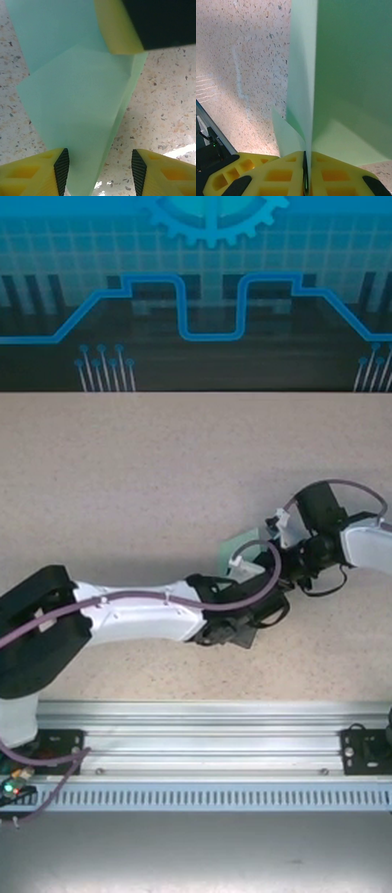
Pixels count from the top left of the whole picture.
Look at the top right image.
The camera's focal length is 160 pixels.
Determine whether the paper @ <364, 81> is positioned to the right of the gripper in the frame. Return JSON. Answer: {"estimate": true}
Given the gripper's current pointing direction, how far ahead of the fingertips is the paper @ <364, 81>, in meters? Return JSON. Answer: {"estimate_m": 0.012}
